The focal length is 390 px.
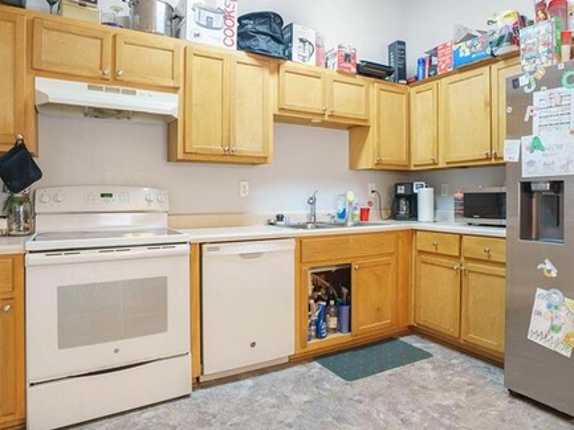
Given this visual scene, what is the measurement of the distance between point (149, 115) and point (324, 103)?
51.9 inches

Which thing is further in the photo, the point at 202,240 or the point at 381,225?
the point at 381,225

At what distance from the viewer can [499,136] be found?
2680 mm

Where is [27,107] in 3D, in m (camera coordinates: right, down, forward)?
(-1.43, -0.60, 2.30)

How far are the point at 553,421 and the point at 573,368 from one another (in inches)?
12.0

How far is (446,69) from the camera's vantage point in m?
3.07

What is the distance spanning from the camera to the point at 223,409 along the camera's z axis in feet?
7.25

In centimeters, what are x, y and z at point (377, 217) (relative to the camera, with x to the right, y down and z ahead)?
(90, 2, 379)

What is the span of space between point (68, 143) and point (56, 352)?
51.9 inches

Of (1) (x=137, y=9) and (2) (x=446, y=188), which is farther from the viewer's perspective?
(2) (x=446, y=188)

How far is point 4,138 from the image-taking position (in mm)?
2268

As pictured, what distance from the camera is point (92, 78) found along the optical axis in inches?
95.2

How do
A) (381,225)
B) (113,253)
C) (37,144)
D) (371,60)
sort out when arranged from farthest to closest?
(371,60) → (381,225) → (37,144) → (113,253)

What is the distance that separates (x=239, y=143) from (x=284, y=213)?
2.62 ft

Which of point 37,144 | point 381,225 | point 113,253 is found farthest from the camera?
point 381,225

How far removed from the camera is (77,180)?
2.68 metres

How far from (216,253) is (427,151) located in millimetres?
2022

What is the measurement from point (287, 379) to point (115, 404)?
971 mm

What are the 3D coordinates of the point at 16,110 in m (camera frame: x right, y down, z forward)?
(-1.48, -0.58, 2.28)

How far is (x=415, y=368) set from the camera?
259cm

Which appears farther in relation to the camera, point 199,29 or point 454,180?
point 454,180

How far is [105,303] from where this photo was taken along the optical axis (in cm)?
215

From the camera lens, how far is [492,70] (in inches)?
106
